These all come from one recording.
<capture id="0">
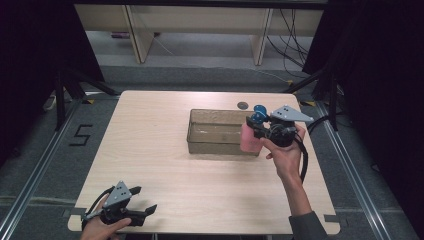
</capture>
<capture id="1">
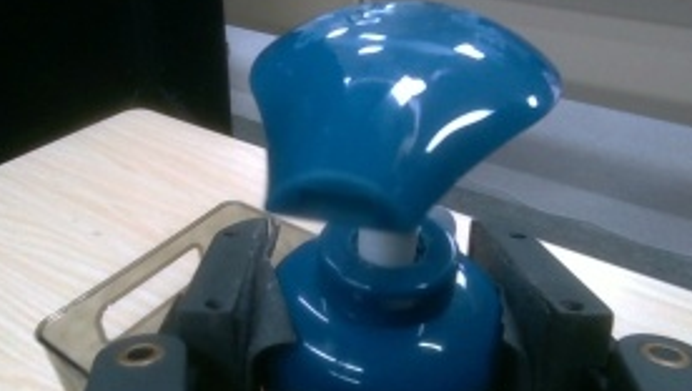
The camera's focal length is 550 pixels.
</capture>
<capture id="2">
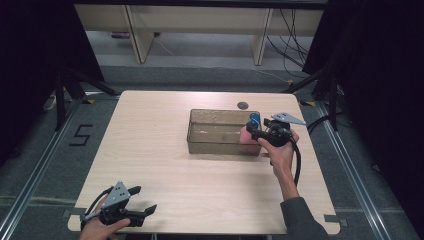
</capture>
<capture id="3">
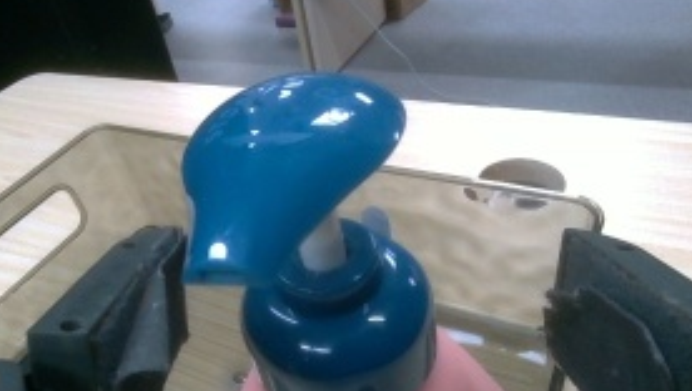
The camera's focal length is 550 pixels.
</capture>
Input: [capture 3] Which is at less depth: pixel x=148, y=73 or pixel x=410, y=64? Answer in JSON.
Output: {"answer": "pixel x=148, y=73"}
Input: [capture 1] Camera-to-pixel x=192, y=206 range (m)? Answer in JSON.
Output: {"answer_m": 0.50}
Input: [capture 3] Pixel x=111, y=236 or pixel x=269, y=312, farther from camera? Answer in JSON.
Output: {"answer": "pixel x=111, y=236"}
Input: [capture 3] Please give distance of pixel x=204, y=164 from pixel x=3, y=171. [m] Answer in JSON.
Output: {"answer_m": 0.46}
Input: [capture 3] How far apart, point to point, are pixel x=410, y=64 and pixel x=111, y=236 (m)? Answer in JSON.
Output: {"answer_m": 1.76}
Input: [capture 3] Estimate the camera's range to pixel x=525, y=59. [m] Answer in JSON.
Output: {"answer_m": 1.88}
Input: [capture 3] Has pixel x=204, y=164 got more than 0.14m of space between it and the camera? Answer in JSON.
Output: {"answer": false}
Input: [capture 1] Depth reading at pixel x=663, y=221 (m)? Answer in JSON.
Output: {"answer_m": 1.69}
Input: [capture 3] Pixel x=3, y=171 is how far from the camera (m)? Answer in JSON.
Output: {"answer_m": 0.43}
